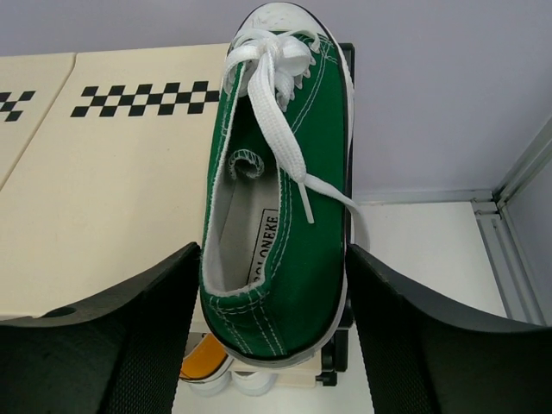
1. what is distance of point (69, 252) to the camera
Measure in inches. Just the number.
8.0
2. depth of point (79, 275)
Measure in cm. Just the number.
19.5
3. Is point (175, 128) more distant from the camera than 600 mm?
No
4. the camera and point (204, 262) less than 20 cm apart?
Yes
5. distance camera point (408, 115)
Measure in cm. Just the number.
53.4
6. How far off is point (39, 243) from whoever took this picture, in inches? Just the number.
8.2
